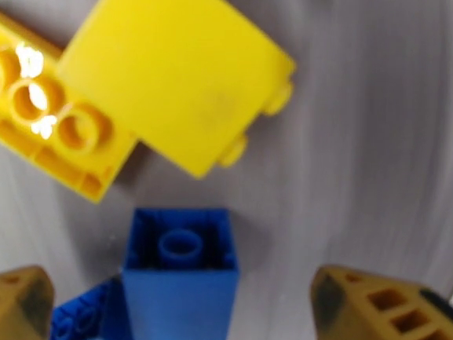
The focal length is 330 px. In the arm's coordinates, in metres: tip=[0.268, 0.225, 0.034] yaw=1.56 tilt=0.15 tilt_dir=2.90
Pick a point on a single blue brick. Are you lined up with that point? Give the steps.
Single blue brick: pixel (180, 278)
Spot straight below the gripper: (194, 289)
Offset right in the image ≈ -0.003 m
Offset up in the image ≈ 0.012 m
Image right, in the arm's axes = (cos(yaw), sin(yaw)) = (cos(1.56), sin(1.56)) = (0.011, 1.000)
Image up, in the arm's axes = (-sin(yaw), cos(yaw)) = (-1.000, 0.011)
Move = offset right × image right + offset up × image up = -0.003 × (0.011, 1.000) + 0.012 × (-1.000, 0.011) = (-0.012, -0.003) m
New position = tip + move = (0.268, 0.225) + (-0.012, -0.003) = (0.256, 0.222) m
Distance to move = √((-0.012)² + (-0.003)²) = 0.012 m
Lined up (within 0.02 m)? 0.012 < 0.02, so yes
